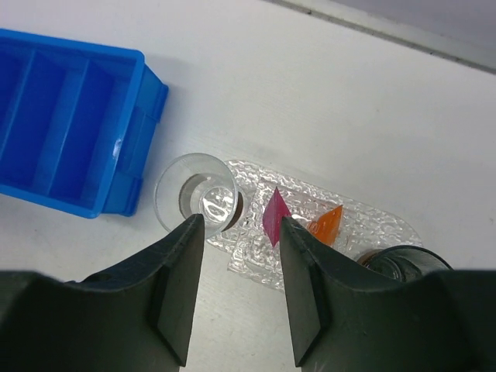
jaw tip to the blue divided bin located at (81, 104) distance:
33.8 cm
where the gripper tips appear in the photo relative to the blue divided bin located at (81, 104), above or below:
below
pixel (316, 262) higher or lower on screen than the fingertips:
lower
